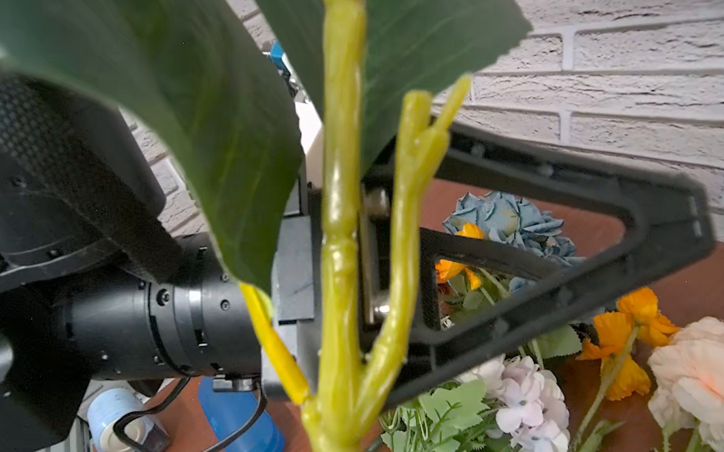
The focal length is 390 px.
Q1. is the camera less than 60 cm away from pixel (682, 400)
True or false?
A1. true

